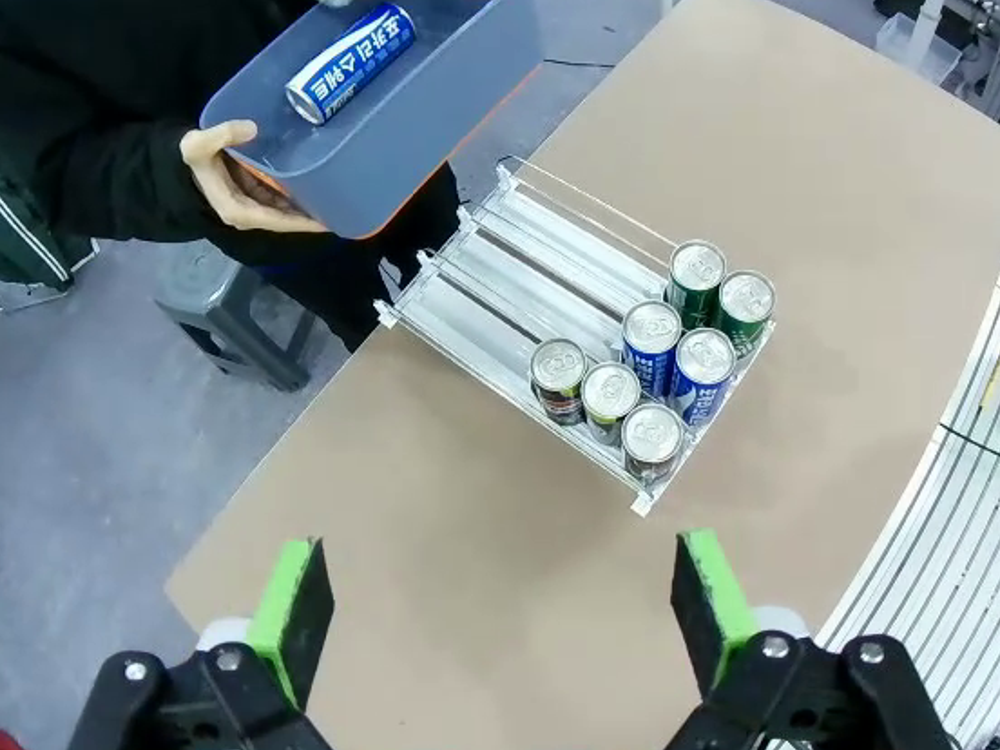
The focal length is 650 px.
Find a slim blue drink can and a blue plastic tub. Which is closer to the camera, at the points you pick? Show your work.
Slim blue drink can: pixel (707, 361), depth ≈ 53.3 cm
Blue plastic tub: pixel (352, 167), depth ≈ 45.7 cm
Depths: 45.7 < 53.3
Closer: blue plastic tub
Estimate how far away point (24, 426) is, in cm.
187.7
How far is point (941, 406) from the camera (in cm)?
60.8
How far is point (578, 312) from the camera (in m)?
0.721
